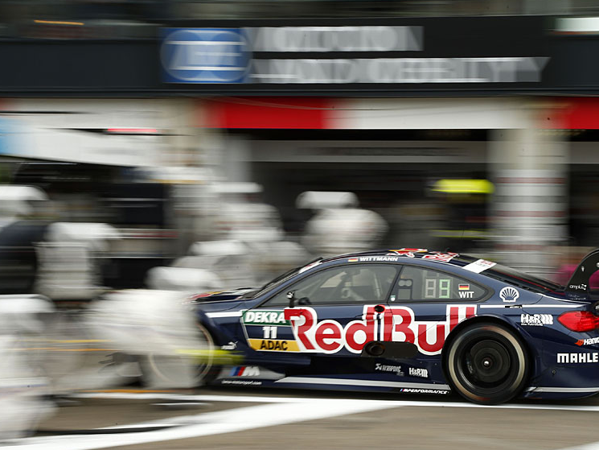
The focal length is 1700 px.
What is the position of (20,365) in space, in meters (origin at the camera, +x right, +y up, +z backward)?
(-1.83, -0.92, -11.11)

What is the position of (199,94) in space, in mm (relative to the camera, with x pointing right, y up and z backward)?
(-1539, 2011, -26181)

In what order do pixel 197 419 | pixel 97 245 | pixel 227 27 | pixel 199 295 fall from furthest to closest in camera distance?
1. pixel 227 27
2. pixel 97 245
3. pixel 199 295
4. pixel 197 419

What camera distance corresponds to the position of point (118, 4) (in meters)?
26.6

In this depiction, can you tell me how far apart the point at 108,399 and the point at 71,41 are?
1428 centimetres

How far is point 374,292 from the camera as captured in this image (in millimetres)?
13416

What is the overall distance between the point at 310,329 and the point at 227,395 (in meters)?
0.85

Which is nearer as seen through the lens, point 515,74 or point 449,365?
point 449,365

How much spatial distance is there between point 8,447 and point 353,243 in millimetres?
10799

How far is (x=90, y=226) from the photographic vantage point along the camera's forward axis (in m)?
23.1

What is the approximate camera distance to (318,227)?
22000 mm

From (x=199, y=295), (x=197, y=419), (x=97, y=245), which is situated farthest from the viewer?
(x=97, y=245)

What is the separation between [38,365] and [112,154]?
14989mm

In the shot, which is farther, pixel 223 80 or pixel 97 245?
pixel 223 80

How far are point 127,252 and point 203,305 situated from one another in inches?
429

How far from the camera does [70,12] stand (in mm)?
26834

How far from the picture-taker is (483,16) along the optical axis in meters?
25.0

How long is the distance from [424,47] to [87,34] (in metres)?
5.48

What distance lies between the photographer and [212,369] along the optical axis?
13.6 m

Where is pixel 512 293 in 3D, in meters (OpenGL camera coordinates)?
(1.63, -0.52, -12.96)

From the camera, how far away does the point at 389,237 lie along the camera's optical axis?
26328mm

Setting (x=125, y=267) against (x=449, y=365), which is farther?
(x=125, y=267)

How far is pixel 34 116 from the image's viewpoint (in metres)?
26.9
